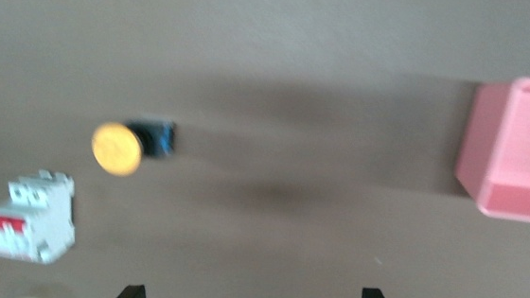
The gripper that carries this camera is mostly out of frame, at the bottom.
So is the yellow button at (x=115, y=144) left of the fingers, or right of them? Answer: Left.
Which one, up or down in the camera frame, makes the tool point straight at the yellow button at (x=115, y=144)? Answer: Up.
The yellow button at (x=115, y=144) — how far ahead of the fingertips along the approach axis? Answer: 12.8 cm.
